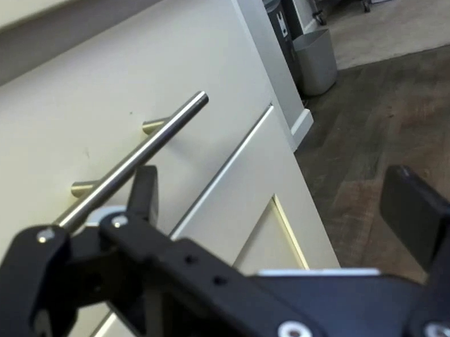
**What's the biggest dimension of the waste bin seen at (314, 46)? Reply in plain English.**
Maybe 32.2 cm.

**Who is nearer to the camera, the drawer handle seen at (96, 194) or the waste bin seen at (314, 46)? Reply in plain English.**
The drawer handle, I think.

